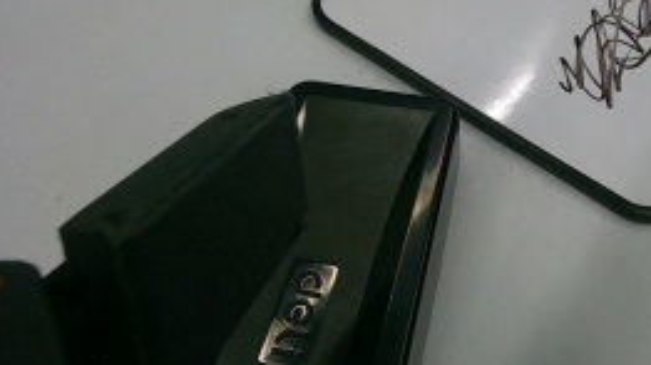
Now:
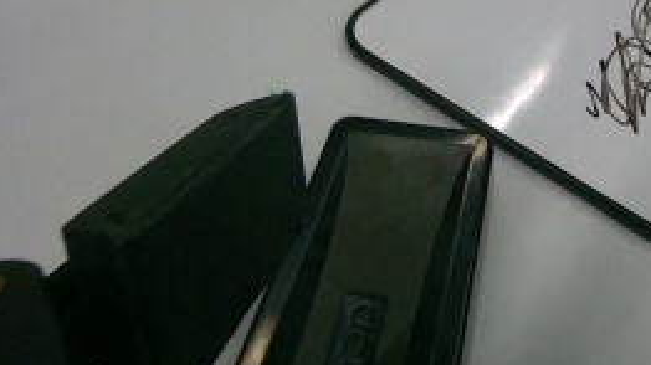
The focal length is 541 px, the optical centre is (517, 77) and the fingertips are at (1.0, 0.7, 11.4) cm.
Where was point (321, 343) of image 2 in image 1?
[264, 312]
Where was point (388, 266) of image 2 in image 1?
[341, 233]
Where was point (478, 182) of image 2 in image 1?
[440, 150]
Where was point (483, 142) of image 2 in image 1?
[446, 109]
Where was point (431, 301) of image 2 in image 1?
[384, 269]
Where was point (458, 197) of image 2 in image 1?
[419, 164]
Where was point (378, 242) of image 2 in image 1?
[331, 207]
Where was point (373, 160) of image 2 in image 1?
[331, 124]
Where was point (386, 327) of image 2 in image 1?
[334, 295]
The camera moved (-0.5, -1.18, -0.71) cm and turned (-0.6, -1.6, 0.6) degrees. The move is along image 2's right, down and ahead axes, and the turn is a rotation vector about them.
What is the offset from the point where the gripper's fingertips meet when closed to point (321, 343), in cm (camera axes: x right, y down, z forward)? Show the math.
In image 1: (264, 312)
Lens distortion: small
With the camera's turn undone = (264, 312) rotated by (0.6, 1.6, -0.6) degrees = (286, 305)
Disparity in y = 305 - 343 = -38 px
Pixels from centre = 305 - 77 = 228 px
Depth = (focal length * move down - pixels from centre * move ahead) / disparity = (541 * (-1.18) - 228 * (-0.71)) / (-38) = (-638.38 - (-161.88)) / (-38) = -476.5 / (-38) = 12.5 cm
Right of the camera = (x - centre x) * depth / focal length = (321 - 517) * 12.5 / 541 = -4.5 cm
Down from the camera = (y - centre y) * depth / focal length = (343 - 77) * 12.5 / 541 = 6.1 cm
Offset = (right, down, depth) - fingertips = (-4.5, 6.1, 12.5) - (1.0, 0.7, 11.4) = (-5.5, 5.4, 1.1) cm
Between the fingers? no
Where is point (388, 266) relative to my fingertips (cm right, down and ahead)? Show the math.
In image 1: (341, 233)
Lens distortion: small
With the camera's turn undone = (341, 233) rotated by (0.6, 1.6, -0.6) degrees = (360, 227)
Disparity in y = 227 - 266 = -39 px
Pixels from centre = 227 - 77 = 150 px
Depth = (focal length * move down - pixels from centre * move ahead) / disparity = (541 * (-1.18) - 150 * (-0.71)) / (-39) = (-638.38 - (-106.5)) / (-39) = -531.88 / (-39) = 13.6 cm
Right of the camera = (x - centre x) * depth / focal length = (388 - 517) * 13.6 / 541 = -3.2 cm
Down from the camera = (y - centre y) * depth / focal length = (266 - 77) * 13.6 / 541 = 4.8 cm
Offset = (right, down, depth) - fingertips = (-3.2, 4.8, 13.6) - (1.0, 0.7, 11.4) = (-4.2, 4.1, 2.2) cm
Between the fingers? no
